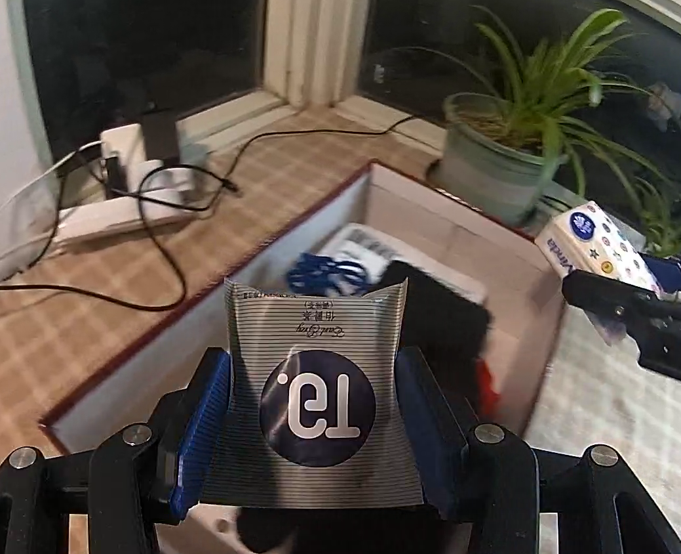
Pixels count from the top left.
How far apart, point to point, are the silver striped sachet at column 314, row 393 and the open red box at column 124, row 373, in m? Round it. 0.12 m
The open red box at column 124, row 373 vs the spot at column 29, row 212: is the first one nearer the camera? Yes
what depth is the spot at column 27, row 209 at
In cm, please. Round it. 29 cm
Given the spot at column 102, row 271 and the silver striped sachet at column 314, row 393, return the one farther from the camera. The spot at column 102, row 271
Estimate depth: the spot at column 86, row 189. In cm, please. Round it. 33 cm
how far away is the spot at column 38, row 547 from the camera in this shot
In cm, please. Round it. 4 cm
